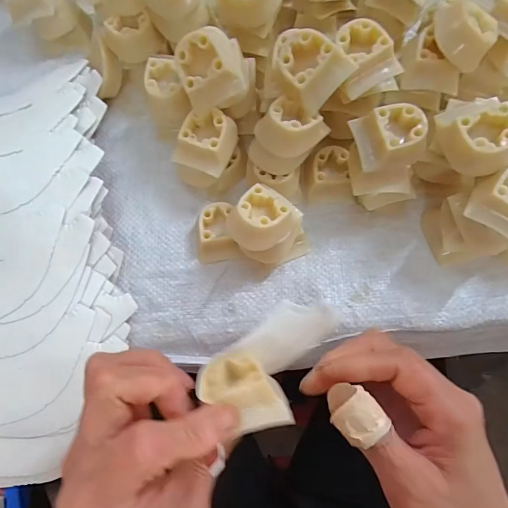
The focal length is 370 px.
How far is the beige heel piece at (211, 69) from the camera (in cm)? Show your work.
Opposite edges: (202, 27), (228, 107)
Physical size ≈ 5.4 cm
Size in pixels = √((228 − 202)² + (107 − 27)²) = 84 px
Depth = focal length × physical size ÷ size in pixels = 370 × 5.4 ÷ 84 = 23.8 cm
